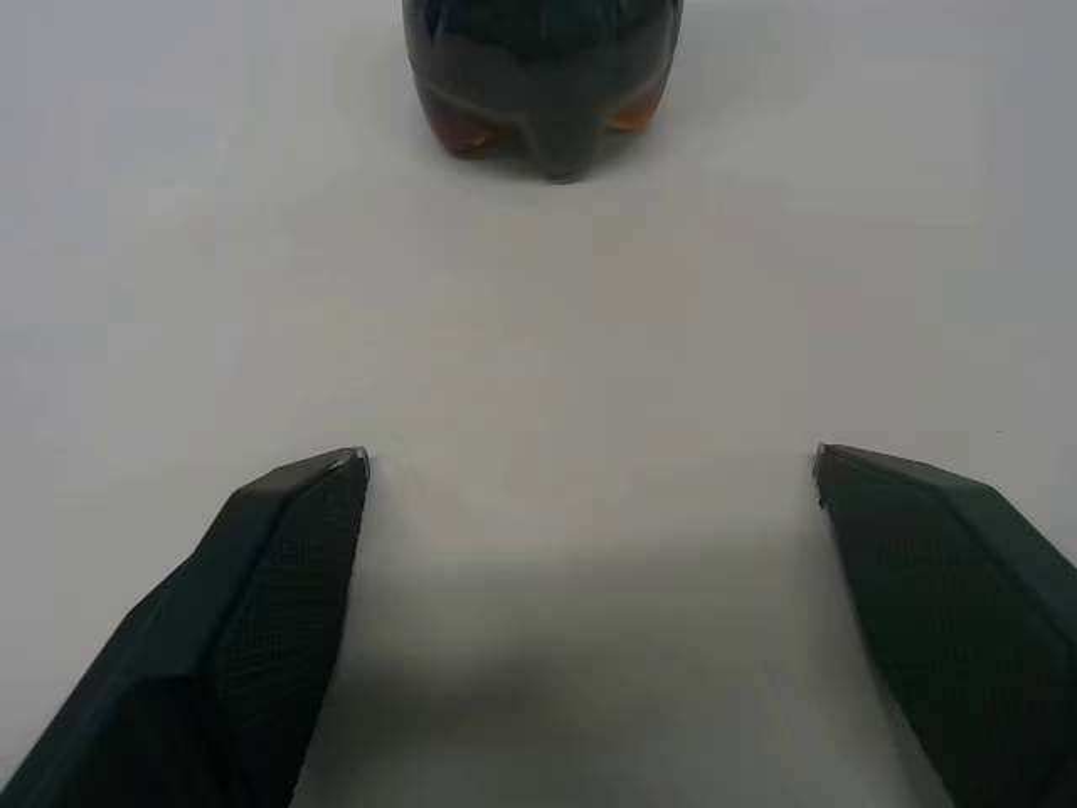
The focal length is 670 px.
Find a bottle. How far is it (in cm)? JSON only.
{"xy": [541, 74], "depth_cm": 10.5}
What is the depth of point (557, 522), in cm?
9.8
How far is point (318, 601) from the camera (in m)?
0.078
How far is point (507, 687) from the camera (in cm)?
8.5
